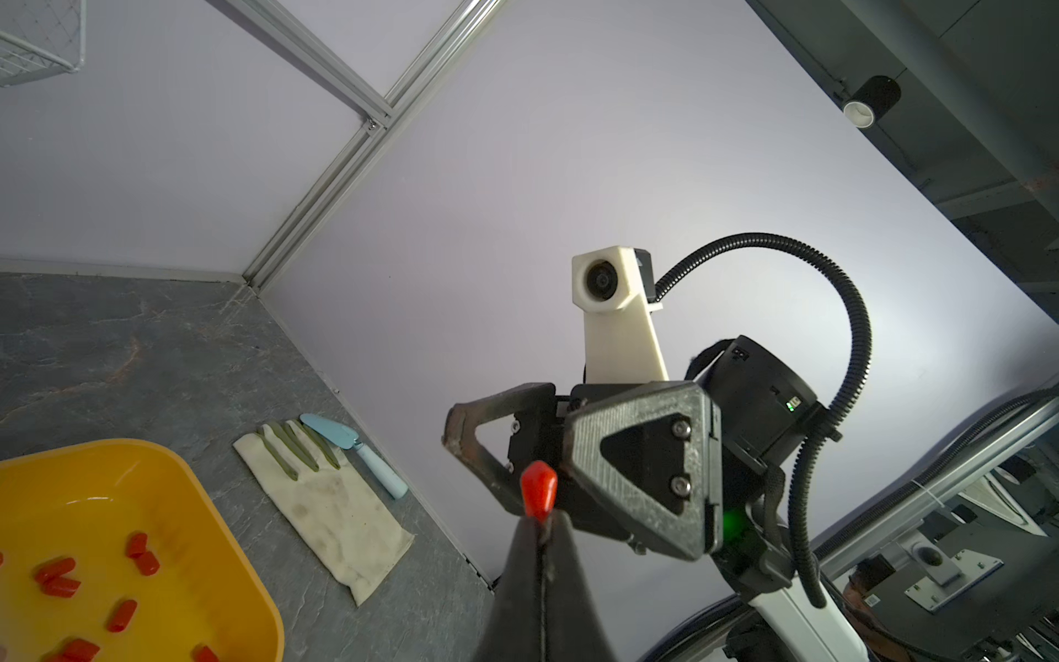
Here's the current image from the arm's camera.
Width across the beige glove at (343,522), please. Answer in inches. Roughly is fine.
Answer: approximately 5 in
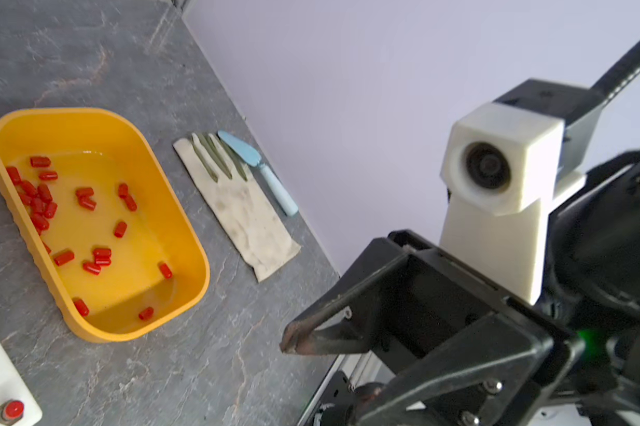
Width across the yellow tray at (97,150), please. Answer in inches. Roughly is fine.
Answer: approximately 7 in
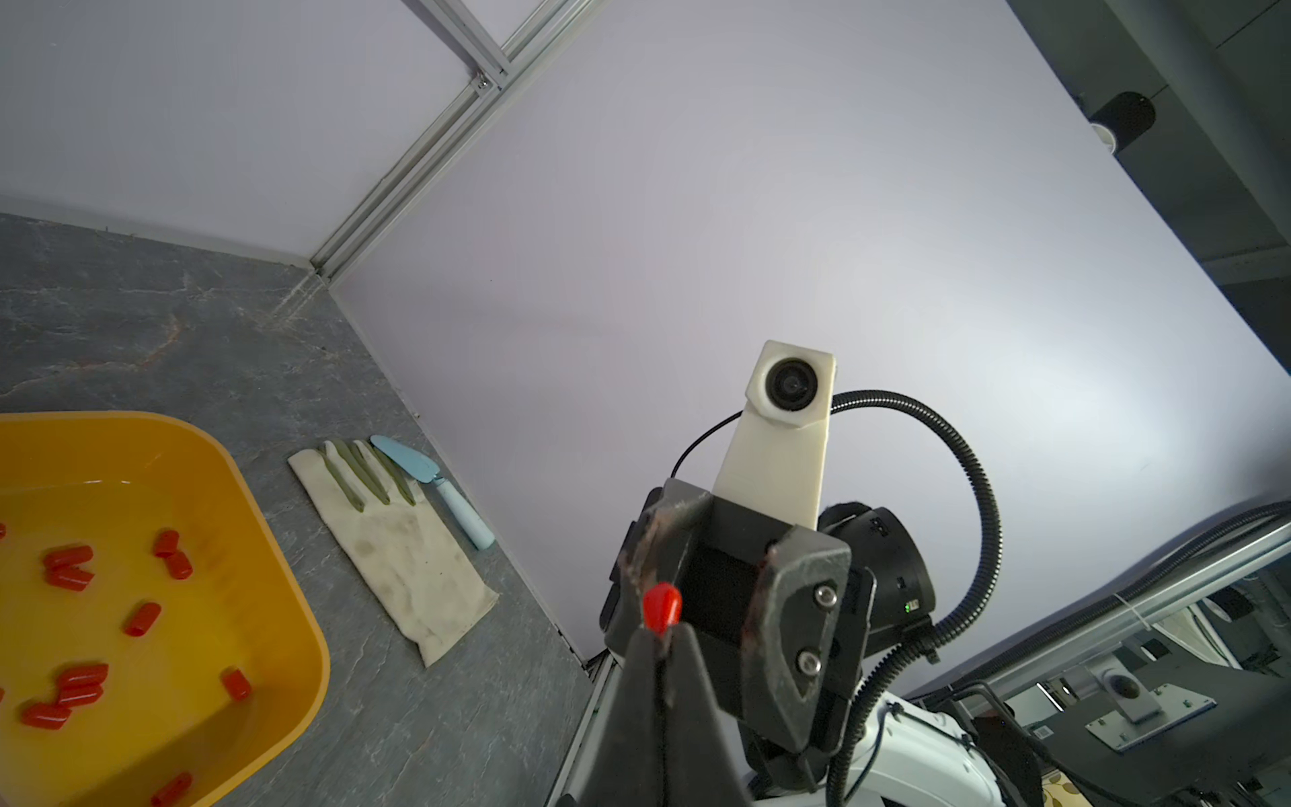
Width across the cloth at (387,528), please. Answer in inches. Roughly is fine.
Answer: approximately 5 in
